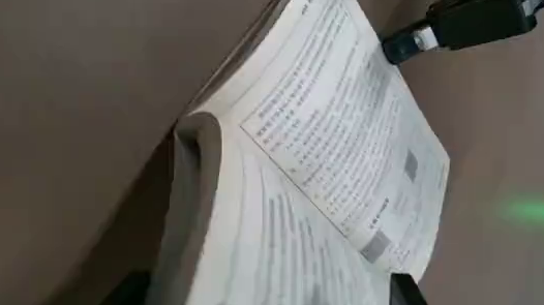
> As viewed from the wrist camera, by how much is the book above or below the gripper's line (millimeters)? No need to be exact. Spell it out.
up: thirty-one millimetres
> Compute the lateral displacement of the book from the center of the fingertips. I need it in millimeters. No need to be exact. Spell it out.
right: seventeen millimetres
